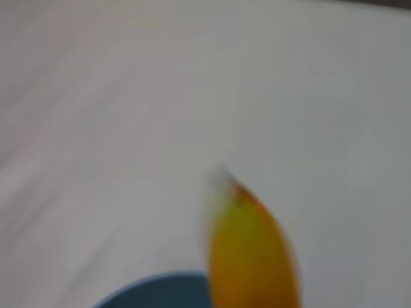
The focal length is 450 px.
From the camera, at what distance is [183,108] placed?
44.8cm

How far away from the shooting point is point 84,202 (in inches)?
15.94

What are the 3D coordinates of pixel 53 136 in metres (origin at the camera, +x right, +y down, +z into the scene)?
(-0.152, -0.018, 0.460)

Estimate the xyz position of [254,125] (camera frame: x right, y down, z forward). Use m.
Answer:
(0.046, -0.026, 0.415)

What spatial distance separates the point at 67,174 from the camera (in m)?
0.426

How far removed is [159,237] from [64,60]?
0.908 feet

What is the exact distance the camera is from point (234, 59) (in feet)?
1.557

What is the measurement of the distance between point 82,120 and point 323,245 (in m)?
0.274

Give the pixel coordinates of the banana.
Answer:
(257, 269)

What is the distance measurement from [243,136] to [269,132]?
24 mm

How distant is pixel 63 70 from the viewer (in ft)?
1.721

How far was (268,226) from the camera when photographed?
1.100 ft

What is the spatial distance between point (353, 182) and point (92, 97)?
0.284 meters

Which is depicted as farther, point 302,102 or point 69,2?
point 69,2

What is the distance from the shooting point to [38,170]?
43.4 cm

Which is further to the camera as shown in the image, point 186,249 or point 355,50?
point 355,50

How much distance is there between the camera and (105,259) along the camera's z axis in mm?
364
